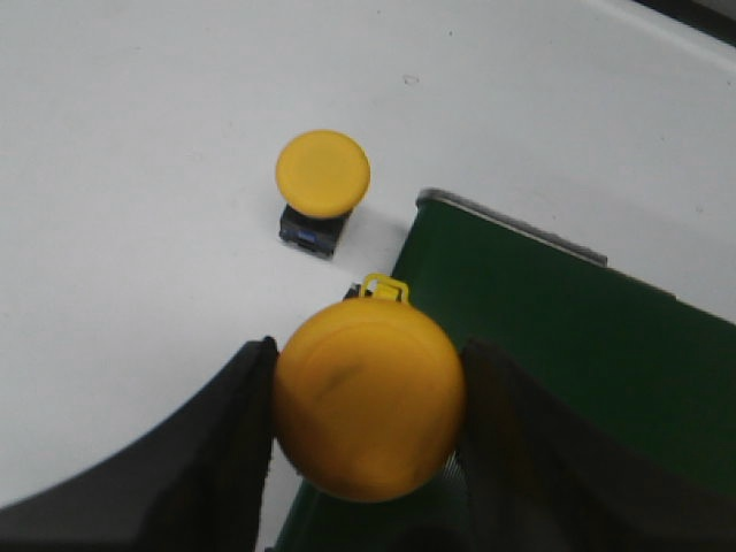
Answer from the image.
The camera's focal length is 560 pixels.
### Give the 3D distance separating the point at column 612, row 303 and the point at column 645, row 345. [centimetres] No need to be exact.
~2 cm

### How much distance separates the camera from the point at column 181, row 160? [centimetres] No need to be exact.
~30 cm

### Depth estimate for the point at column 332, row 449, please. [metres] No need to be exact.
~0.11 m

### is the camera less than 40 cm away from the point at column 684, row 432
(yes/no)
Yes

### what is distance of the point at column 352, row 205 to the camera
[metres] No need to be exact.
~0.23 m

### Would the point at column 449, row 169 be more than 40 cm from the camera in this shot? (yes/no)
No

